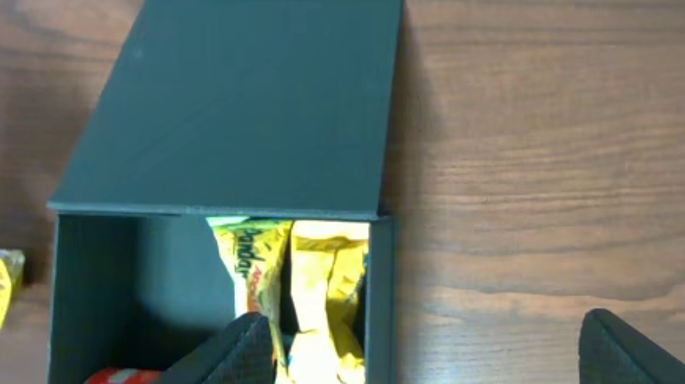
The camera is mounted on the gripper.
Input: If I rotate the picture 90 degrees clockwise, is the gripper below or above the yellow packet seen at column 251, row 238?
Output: Below.
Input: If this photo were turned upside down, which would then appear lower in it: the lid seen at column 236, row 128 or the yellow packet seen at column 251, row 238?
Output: The lid.
